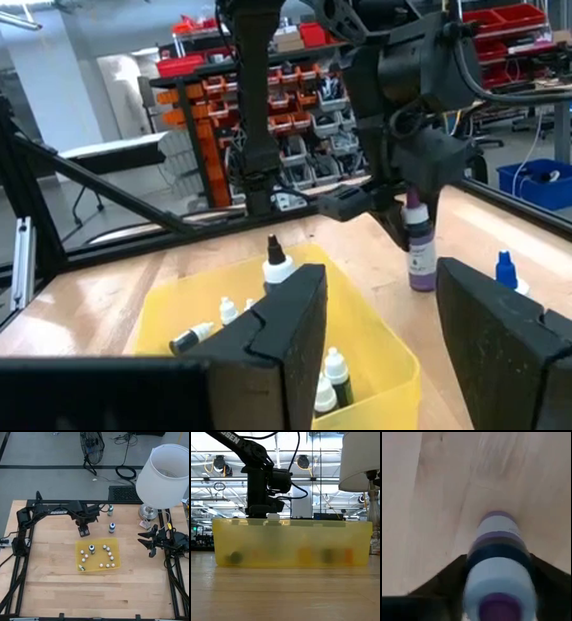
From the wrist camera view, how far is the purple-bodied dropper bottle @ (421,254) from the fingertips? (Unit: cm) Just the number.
33.7
